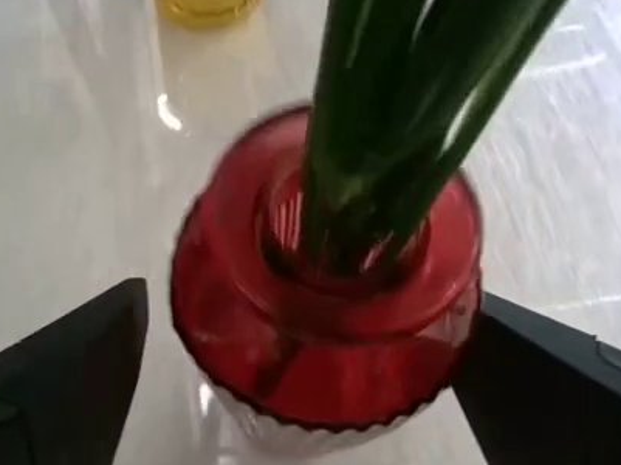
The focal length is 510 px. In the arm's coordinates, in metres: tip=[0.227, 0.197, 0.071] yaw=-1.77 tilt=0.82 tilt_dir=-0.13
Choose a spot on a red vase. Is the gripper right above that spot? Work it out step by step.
Red vase: pixel (327, 309)
Going straight down, the gripper lands at: (305, 306)
Gap right in the image ≈ 0.002 m
Gap up in the image ≈ -0.011 m
Image right, in the arm's axes = (cos(yaw), sin(yaw)) = (cos(-1.77), sin(-1.77)) = (-0.198, -0.980)
Image up, in the arm's axes = (-sin(yaw), cos(yaw)) = (0.980, -0.198)
Move = gap right * image right + gap up * image up = 0.002 * (-0.198, -0.980) + (-0.011) * (0.980, -0.198) = (-0.011, 0.000) m
Goal = tip + move = (0.227, 0.197) + (-0.011, 0.000) = (0.216, 0.197) m
Distance to move = sqrt((-0.011)^2 + 0.000^2) = 0.011 m
Lined up (within 0.02 m)? 0.011 < 0.02, so yes
